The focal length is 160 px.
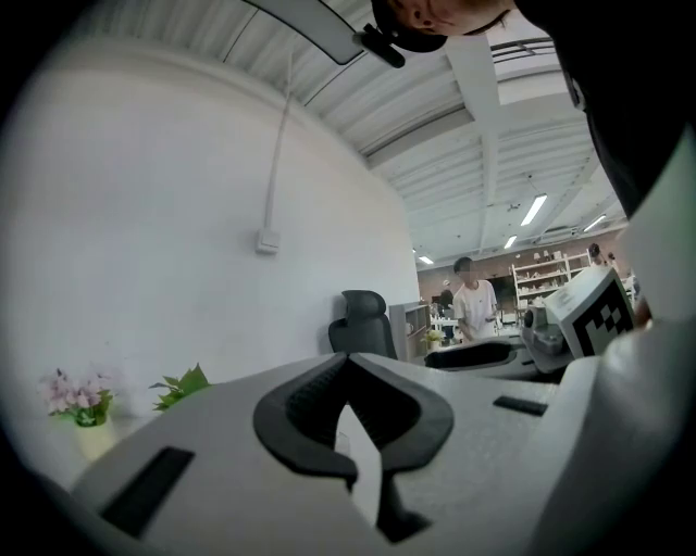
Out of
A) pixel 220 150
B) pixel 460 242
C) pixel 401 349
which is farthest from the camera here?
pixel 460 242

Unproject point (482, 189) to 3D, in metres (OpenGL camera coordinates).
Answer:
(2.272, 1.447, -2.097)

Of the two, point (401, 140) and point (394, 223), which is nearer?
point (401, 140)

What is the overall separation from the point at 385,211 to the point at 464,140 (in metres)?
1.268

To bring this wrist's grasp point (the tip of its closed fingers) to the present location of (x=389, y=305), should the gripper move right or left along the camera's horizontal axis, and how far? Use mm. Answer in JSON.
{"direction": "right", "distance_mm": 359}

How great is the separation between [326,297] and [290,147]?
895mm

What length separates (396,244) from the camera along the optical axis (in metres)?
1.765

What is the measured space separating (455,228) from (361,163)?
3.375 metres

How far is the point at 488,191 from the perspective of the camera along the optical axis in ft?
6.266

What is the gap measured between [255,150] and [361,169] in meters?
1.126

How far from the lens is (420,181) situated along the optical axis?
2070 millimetres

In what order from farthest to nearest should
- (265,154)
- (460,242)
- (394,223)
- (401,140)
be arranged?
(460,242) > (394,223) > (401,140) > (265,154)

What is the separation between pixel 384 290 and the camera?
1.352 meters

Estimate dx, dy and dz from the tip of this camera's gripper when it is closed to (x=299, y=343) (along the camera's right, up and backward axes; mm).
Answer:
(-209, -240, -554)

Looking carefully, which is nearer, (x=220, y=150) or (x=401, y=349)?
(x=220, y=150)

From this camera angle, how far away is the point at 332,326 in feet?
2.266

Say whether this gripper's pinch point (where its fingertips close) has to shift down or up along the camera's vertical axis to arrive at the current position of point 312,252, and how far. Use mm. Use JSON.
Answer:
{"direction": "up", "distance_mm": 171}

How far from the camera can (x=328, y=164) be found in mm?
1054

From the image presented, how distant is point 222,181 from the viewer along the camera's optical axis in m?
0.497

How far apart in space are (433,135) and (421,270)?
207.32 inches

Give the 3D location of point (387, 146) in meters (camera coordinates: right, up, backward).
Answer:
(0.437, 1.375, -1.445)

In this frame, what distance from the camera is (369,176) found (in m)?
1.576

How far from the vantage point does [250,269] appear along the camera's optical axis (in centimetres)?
56.1

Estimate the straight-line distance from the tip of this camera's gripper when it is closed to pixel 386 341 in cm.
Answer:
96.0

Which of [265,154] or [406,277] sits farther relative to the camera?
[406,277]

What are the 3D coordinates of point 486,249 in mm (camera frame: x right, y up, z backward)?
(5129, 973, -4908)

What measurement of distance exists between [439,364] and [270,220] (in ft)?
2.415
